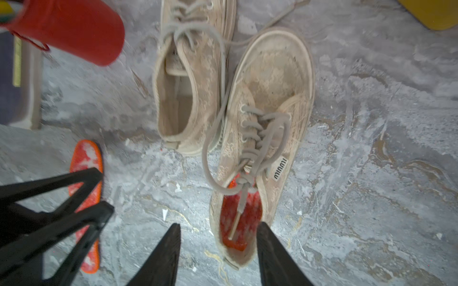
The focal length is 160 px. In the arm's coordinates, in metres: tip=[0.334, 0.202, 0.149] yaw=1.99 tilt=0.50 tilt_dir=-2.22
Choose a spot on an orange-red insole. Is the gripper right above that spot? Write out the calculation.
Orange-red insole: at (245, 215)
Where the gripper would land: (237, 195)
Offset right in the image ≈ 0.007 m
Offset up in the image ≈ -0.023 m
Image right, in the arm's axes = (cos(yaw), sin(yaw)) = (cos(1.99), sin(1.99)) = (-0.407, 0.913)
Image up, in the arm's axes = (-sin(yaw), cos(yaw)) = (-0.913, -0.407)
Move = offset right · image right + offset up · image up = 0.007 · (-0.407, 0.913) + (-0.023) · (-0.913, -0.407) = (0.018, 0.016) m
Target = tip + move = (0.334, 0.202) + (0.018, 0.016) = (0.352, 0.218) m
Length of the move = √(0.018² + 0.016²) = 0.024 m
Lined up (within 0.02 m)? 0.024 ≥ 0.02, so no
